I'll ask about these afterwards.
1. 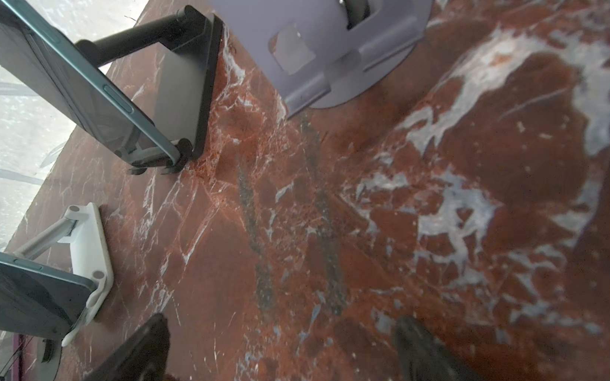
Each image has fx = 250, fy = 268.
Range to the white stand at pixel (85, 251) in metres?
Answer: 0.244
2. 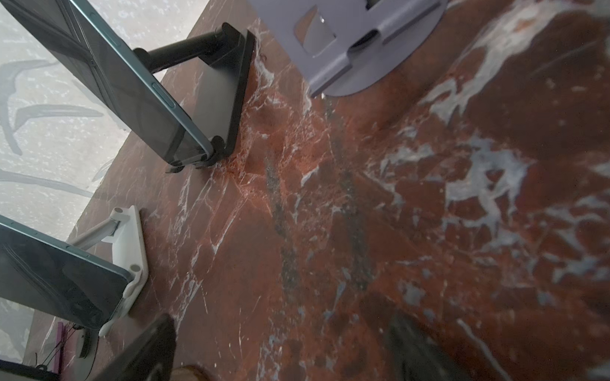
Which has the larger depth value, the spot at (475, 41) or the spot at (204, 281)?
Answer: spot at (204, 281)
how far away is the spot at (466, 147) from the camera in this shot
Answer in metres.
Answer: 0.105
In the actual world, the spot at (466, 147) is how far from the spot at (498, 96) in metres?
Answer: 0.020
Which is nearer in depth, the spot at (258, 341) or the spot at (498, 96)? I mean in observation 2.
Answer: spot at (498, 96)
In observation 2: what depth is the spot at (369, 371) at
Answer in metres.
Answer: 0.106
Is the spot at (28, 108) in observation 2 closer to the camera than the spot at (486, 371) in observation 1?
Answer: no
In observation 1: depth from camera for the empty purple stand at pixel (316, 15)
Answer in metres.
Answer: 0.092
